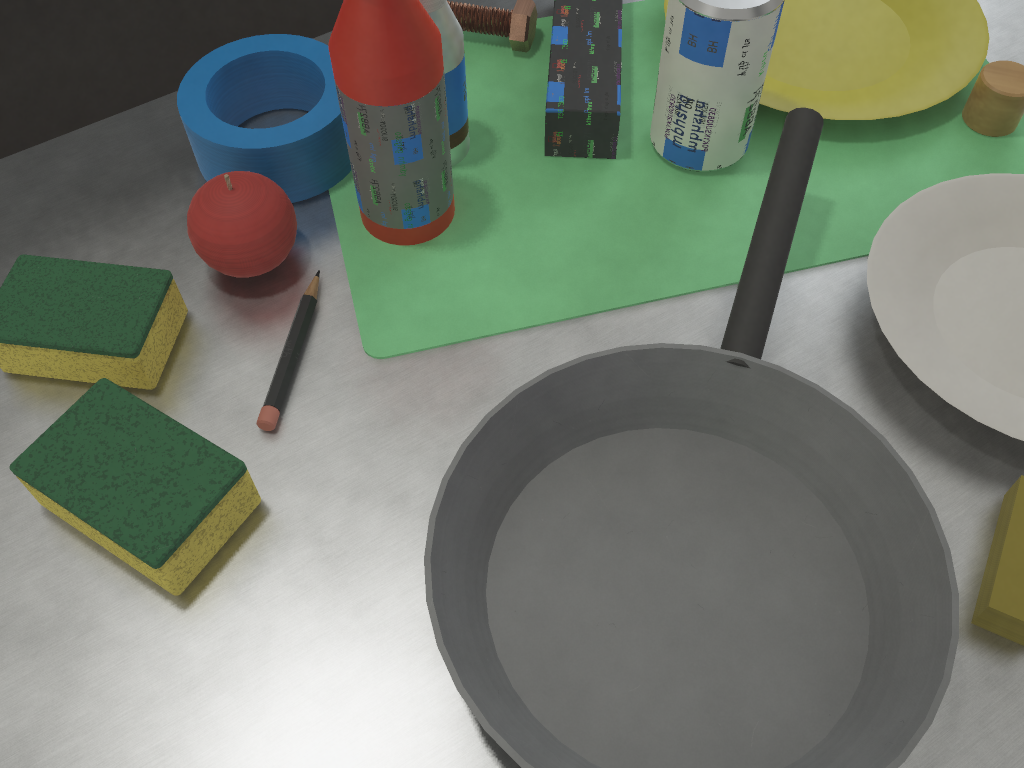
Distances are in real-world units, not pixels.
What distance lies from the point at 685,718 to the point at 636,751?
0.090 feet

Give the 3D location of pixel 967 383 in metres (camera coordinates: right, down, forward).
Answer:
(0.250, 0.000, 0.540)

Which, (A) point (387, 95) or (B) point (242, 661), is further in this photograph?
(A) point (387, 95)

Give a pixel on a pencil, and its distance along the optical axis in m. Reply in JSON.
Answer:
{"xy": [288, 358], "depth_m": 0.555}

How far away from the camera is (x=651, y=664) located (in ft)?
1.510

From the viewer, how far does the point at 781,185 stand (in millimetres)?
552

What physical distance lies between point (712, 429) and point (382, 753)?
0.773 feet

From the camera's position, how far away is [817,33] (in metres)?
0.722

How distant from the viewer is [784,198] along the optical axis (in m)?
0.548

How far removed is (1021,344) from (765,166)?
19.5cm

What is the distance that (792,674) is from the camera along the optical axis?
45.7 centimetres

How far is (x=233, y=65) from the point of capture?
0.644 metres

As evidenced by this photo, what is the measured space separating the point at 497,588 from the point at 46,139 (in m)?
0.652

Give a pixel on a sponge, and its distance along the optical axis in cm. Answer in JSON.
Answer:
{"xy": [139, 484], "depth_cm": 47.7}

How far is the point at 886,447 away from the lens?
478mm

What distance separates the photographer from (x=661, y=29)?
733 mm

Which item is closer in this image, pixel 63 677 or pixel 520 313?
pixel 63 677

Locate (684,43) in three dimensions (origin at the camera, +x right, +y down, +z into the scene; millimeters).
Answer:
(101, -199, 574)

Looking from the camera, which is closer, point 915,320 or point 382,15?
point 382,15
